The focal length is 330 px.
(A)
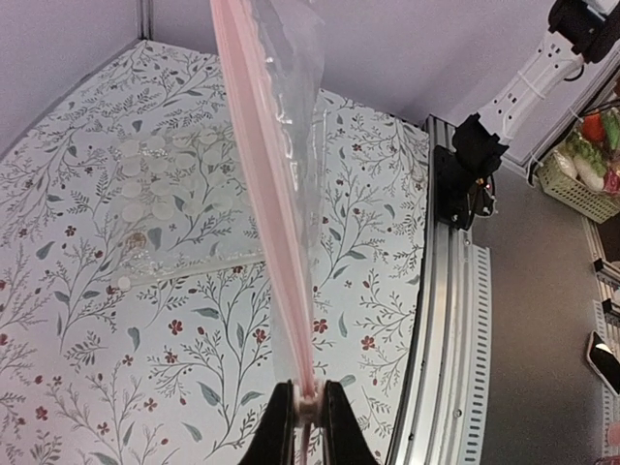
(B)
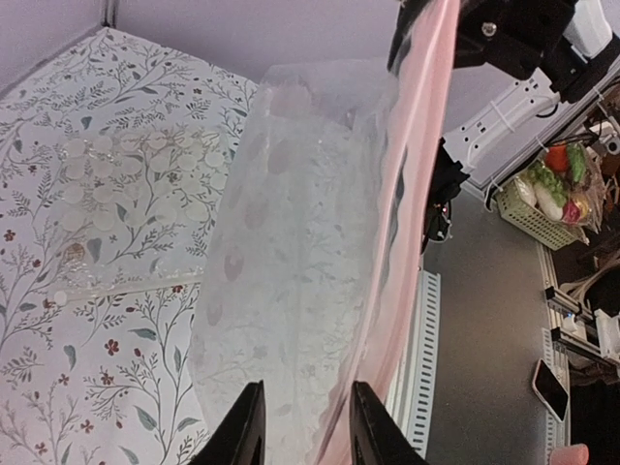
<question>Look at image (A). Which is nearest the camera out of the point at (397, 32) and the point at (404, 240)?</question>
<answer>point at (404, 240)</answer>
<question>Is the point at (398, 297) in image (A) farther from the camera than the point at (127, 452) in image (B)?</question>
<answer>Yep</answer>
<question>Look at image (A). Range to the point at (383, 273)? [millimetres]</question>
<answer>442</answer>
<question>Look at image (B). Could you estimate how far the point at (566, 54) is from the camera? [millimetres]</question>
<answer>310</answer>
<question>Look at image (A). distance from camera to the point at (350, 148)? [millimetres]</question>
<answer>565</answer>
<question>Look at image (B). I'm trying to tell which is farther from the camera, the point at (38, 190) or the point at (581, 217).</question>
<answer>point at (581, 217)</answer>
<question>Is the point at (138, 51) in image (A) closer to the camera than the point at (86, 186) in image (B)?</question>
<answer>Nope</answer>
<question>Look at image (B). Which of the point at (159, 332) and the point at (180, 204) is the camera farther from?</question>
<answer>point at (180, 204)</answer>
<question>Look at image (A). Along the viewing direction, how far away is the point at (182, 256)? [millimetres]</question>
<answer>388</answer>
